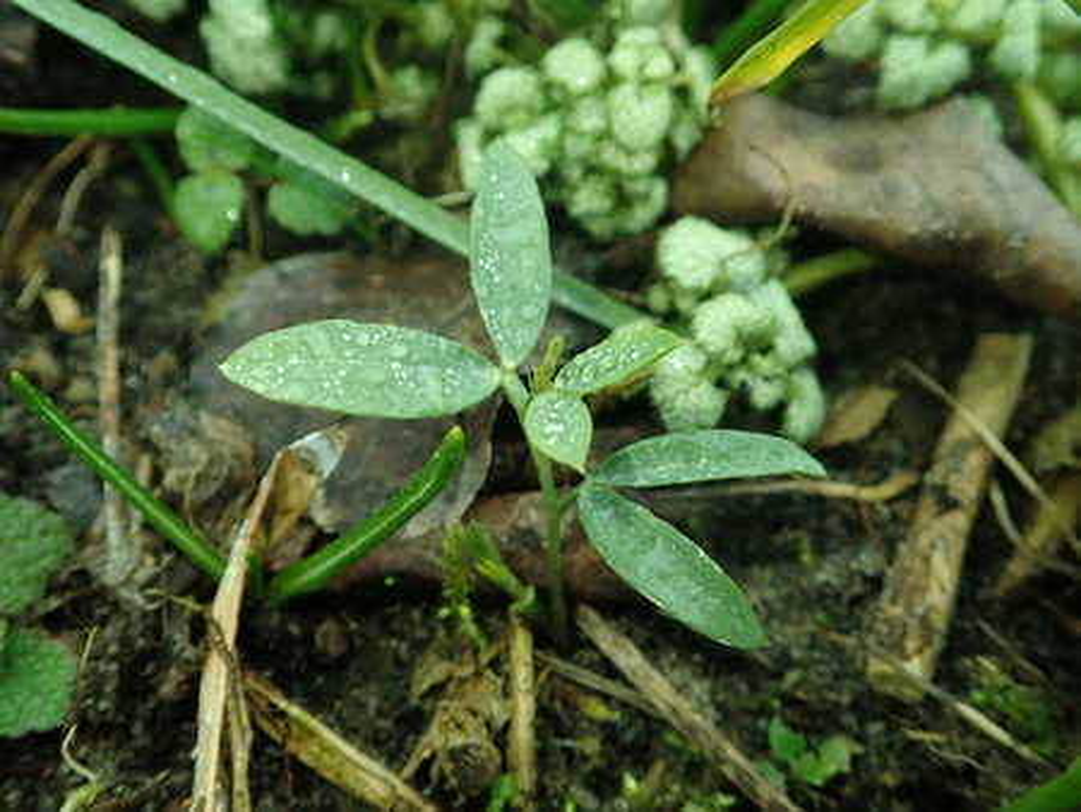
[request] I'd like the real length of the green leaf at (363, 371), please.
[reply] ~2.8 centimetres
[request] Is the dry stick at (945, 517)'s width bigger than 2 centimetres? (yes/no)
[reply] No
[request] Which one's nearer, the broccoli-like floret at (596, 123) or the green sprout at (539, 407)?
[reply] The green sprout
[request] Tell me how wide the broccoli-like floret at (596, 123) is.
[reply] ~3.4 centimetres
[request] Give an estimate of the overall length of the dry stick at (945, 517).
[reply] ~5.2 centimetres
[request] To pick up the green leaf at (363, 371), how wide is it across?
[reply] ~0.9 centimetres
